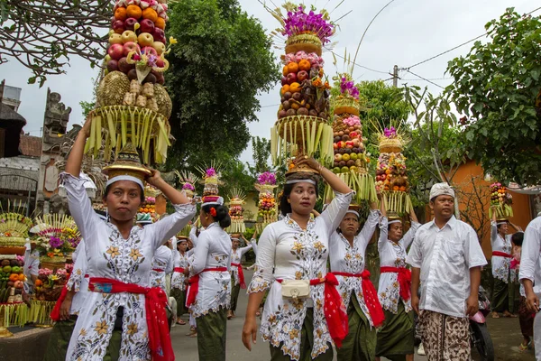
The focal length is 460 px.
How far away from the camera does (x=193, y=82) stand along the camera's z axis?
1761 centimetres

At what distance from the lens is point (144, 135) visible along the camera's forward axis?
10.4 feet

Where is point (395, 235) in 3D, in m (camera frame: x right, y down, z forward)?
(1.80, 0.79, 6.57)

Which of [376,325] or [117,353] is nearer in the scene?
[117,353]

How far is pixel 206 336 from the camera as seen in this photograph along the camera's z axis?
17.9 ft

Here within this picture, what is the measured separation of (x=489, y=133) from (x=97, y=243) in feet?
14.7

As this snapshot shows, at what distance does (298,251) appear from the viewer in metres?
3.47

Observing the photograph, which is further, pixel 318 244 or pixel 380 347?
pixel 380 347

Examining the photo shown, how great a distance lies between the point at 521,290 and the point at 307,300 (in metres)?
4.53

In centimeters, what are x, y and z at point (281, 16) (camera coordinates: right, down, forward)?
(11, -159, 443)

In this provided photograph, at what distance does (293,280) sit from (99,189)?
25.9 feet

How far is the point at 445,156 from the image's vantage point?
618 centimetres

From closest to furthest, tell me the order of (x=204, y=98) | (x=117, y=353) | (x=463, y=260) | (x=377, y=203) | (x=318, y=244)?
(x=117, y=353), (x=318, y=244), (x=463, y=260), (x=377, y=203), (x=204, y=98)

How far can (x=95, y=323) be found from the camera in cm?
276

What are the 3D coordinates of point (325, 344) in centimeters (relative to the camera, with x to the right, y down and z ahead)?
(42, 123, 345)

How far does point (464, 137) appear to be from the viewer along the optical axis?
18.9ft

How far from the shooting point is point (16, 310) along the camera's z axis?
5613 mm

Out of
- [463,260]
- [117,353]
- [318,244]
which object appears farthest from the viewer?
[463,260]

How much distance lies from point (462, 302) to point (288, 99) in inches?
95.3

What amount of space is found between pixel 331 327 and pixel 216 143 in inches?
609

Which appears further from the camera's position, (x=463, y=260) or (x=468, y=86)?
(x=468, y=86)

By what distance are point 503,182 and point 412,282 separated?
187 centimetres

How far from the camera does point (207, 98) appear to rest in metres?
17.4
